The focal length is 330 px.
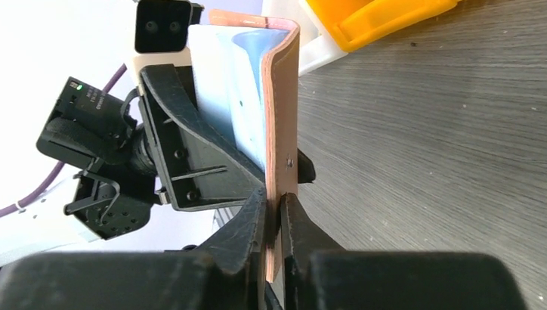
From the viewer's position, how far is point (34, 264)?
0.113 ft

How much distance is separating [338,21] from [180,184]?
0.20 metres

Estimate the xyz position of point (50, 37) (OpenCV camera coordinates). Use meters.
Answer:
(-0.412, -0.217, 0.611)

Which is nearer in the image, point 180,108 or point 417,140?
point 180,108

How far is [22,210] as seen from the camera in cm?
33.4

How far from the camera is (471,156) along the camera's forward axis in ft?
0.69

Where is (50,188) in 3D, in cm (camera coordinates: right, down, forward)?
(-24.1, 3.7, 35.6)

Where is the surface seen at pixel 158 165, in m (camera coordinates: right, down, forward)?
(-0.081, 0.008, 0.232)

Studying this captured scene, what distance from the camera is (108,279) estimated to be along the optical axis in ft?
0.11

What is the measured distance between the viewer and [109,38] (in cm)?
64.1

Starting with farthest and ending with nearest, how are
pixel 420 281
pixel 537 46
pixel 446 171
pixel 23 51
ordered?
pixel 23 51 → pixel 446 171 → pixel 537 46 → pixel 420 281

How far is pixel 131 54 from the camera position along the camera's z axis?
9.30 inches

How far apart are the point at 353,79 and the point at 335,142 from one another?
7.1 centimetres

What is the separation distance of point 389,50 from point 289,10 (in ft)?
0.51

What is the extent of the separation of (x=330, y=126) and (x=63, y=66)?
0.55 metres

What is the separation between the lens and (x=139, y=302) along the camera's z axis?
1.23 inches

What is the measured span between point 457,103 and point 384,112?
7.5 centimetres

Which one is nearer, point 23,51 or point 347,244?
point 347,244

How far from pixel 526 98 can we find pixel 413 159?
0.289 feet

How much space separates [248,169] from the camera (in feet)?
0.58

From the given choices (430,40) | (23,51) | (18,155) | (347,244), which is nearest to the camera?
(430,40)

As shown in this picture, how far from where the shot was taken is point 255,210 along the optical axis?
11.1cm
